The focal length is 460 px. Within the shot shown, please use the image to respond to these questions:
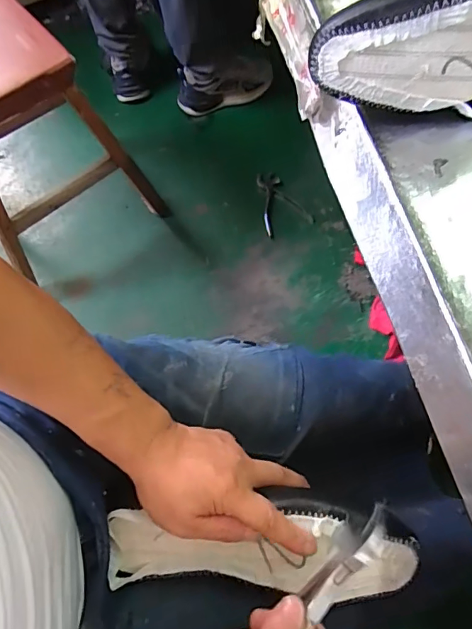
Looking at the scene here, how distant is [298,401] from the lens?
0.47 m

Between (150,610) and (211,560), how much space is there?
6.4cm

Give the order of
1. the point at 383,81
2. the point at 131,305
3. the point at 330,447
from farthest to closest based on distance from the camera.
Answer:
the point at 131,305
the point at 330,447
the point at 383,81

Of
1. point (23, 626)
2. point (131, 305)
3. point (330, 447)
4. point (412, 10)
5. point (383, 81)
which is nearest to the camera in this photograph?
point (23, 626)

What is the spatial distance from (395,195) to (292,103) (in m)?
0.87

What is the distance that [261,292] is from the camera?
1079 millimetres

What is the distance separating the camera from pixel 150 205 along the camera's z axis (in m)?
1.14

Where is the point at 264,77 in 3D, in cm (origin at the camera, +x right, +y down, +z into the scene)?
(7.5, -61.6, 120.4)

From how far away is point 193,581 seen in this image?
400mm

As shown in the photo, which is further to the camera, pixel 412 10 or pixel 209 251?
pixel 209 251

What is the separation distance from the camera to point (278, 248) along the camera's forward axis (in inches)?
43.26

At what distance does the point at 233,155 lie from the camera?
119.9cm

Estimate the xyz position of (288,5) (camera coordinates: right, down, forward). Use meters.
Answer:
(0.053, -0.312, 0.468)

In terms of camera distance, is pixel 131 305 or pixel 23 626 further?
pixel 131 305

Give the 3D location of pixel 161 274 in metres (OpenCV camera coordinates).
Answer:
(-0.175, -0.095, 1.096)

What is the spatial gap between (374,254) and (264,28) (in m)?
0.34

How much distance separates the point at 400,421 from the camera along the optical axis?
0.54 m

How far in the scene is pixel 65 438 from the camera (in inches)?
15.90

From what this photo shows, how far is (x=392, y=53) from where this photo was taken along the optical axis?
34.4cm

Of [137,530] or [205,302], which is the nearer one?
[137,530]

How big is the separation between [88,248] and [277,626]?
1060 mm

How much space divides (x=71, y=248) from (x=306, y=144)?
64.8cm

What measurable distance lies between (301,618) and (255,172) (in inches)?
41.27
